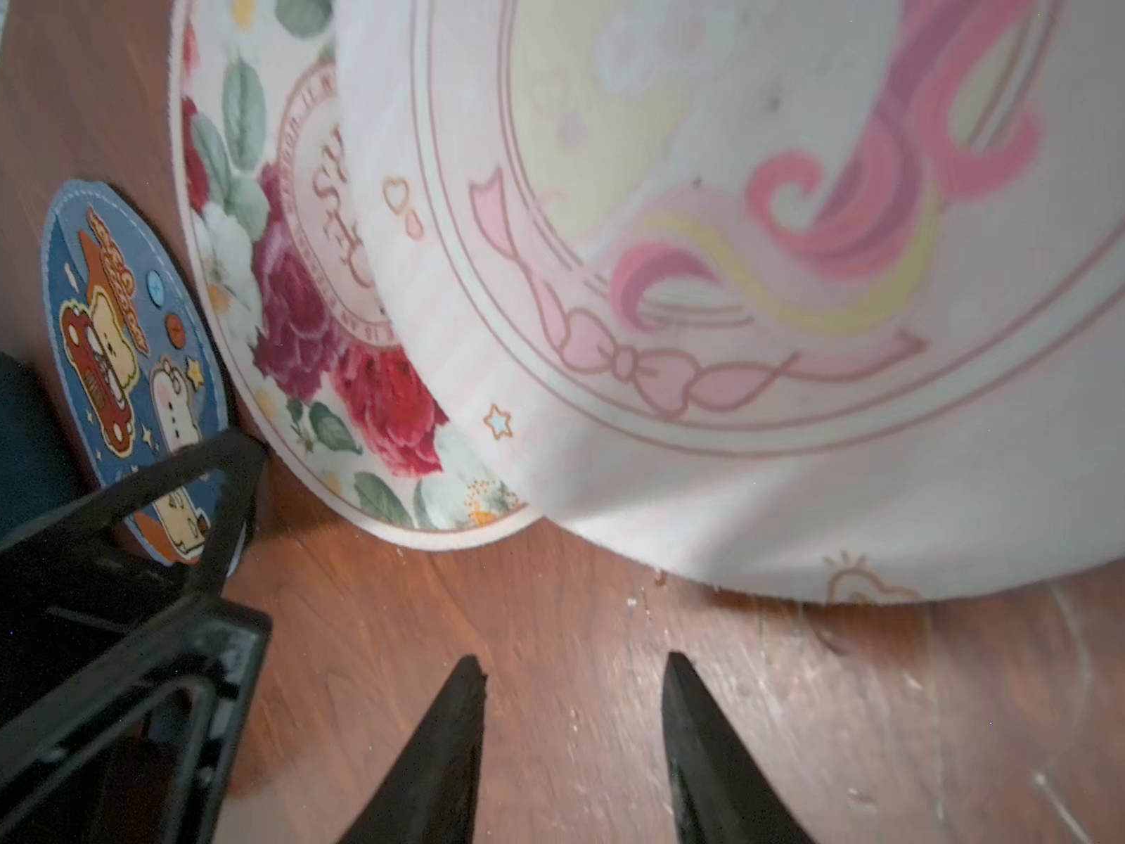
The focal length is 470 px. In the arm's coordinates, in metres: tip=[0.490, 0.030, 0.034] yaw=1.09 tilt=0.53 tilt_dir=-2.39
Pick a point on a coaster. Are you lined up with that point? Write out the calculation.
Coaster: pixel (137, 364)
Where the gripper would land: (625, 617)
Offset right in the image ≈ -0.235 m
Offset up in the image ≈ 0.034 m
Image right, in the arm's axes = (cos(yaw), sin(yaw)) = (cos(1.09), sin(1.09)) = (0.462, 0.887)
Image up, in the arm's axes = (-sin(yaw), cos(yaw)) = (-0.887, 0.462)
Move = offset right × image right + offset up × image up = -0.235 × (0.462, 0.887) + 0.034 × (-0.887, 0.462) = (-0.139, -0.193) m
New position = tip + move = (0.490, 0.030) + (-0.139, -0.193) = (0.351, -0.163) m
Distance to move = √((-0.139)² + (-0.193)²) = 0.238 m
Lined up (within 0.02 m)? 0.238 ≥ 0.02, so no
